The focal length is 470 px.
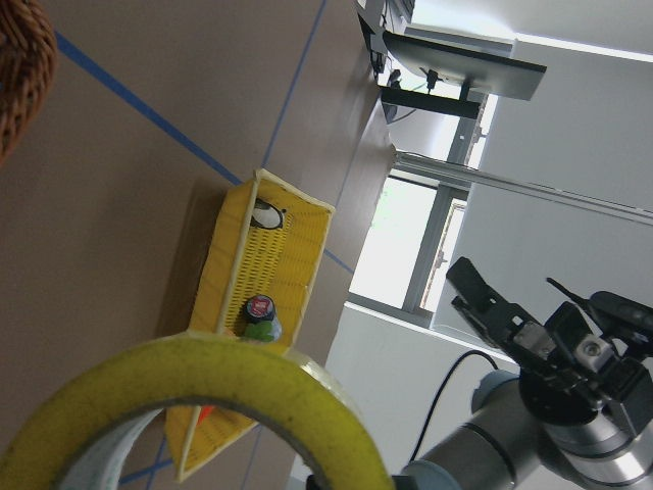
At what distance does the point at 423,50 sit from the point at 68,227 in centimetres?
77.3

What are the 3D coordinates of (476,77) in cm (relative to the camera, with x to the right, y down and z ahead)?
(33.0, -37.3, 103.8)

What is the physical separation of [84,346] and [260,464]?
770mm

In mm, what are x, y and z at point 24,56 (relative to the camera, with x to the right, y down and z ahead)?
(-169, -107, 264)

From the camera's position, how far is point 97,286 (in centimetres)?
45.6

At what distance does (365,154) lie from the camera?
1178 millimetres

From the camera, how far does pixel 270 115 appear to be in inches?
26.59

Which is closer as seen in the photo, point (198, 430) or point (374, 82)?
point (198, 430)

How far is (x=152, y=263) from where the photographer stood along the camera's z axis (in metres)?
0.525

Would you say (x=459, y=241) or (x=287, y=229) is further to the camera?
(x=459, y=241)

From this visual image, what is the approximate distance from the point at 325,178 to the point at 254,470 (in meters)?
0.677

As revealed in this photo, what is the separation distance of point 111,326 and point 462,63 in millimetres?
825

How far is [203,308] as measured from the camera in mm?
595

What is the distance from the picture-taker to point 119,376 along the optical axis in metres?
0.108

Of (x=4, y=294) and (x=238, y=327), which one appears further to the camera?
(x=238, y=327)

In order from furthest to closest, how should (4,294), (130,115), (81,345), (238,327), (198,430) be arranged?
(238,327) → (198,430) → (81,345) → (130,115) → (4,294)

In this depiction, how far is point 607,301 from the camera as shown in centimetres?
37.9

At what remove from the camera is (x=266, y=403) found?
0.350 ft

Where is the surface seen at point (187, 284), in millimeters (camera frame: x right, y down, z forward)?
(-176, 47, 599)

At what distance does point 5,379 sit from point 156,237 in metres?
0.193

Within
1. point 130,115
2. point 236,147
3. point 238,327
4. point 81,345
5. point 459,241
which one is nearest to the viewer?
point 130,115

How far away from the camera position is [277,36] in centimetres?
62.5

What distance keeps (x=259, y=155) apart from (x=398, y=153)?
34.99 inches
